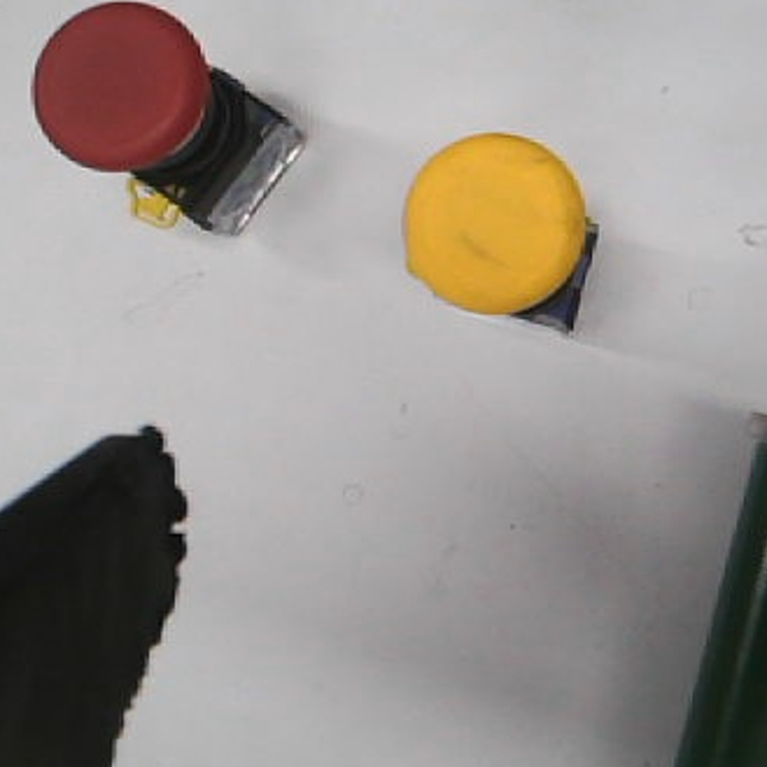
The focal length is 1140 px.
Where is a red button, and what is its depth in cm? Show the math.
Position in the image: (120, 75)
Edges: (33, 86), (208, 86)
Apparent size = 208 − 33 = 175 px
Real size ≈ 3.8 cm
Distance = focal length × real size ÷ apparent size = 1140 × 3.8 ÷ 175 = 24.8 cm
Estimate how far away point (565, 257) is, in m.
0.231
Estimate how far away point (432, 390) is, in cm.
30.1
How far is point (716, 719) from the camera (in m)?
0.220
